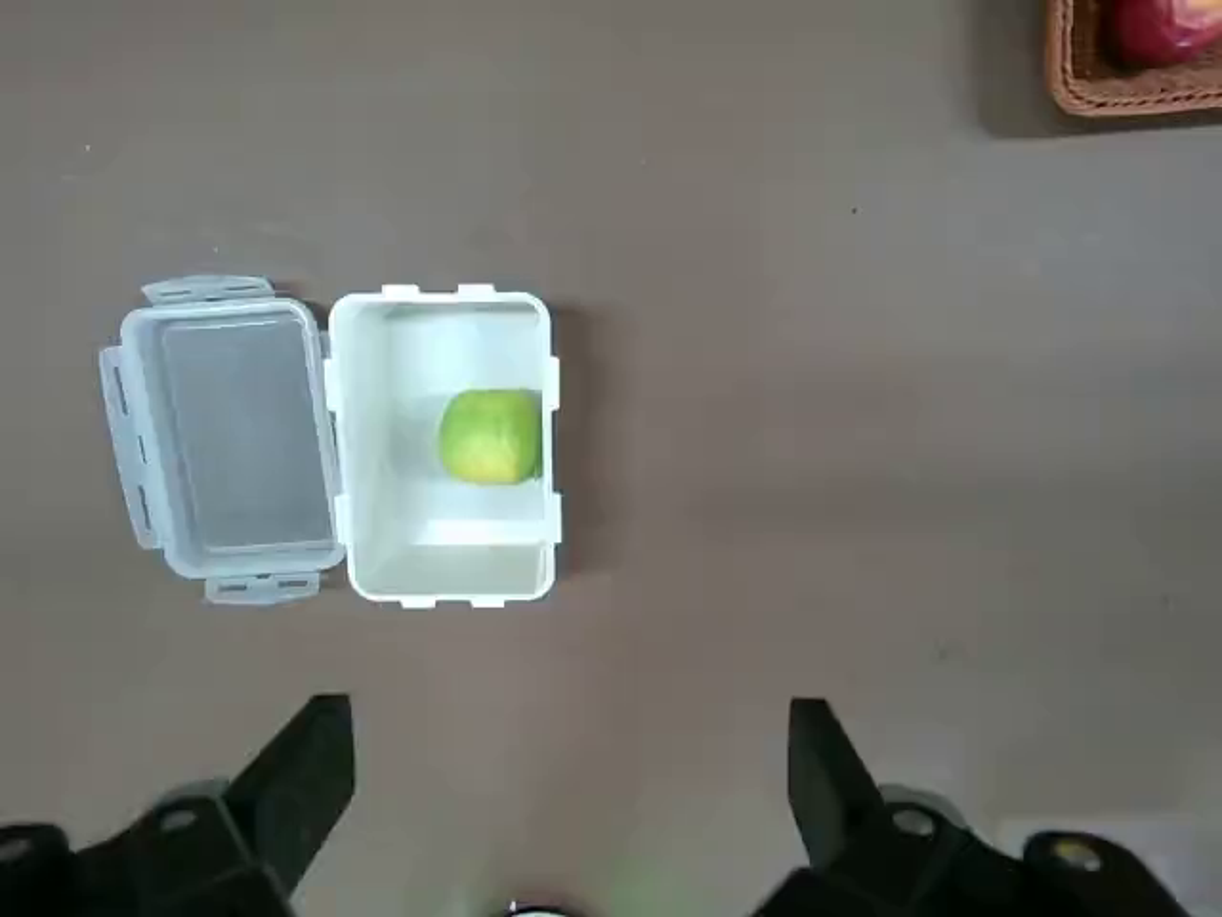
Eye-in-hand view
Side to side, the width of the green apple located at column 491, row 434 is about seventy-four millimetres.
The white plastic box located at column 443, row 572 appears at a camera distance of five hundred eighty-two millimetres.
The real-world distance between the white plastic box located at column 443, row 572 and the green apple located at column 491, row 434 is approximately one hundred twenty-five millimetres.
Measured from the camera, the green apple located at column 491, row 434 is five hundred thirty-two millimetres away.
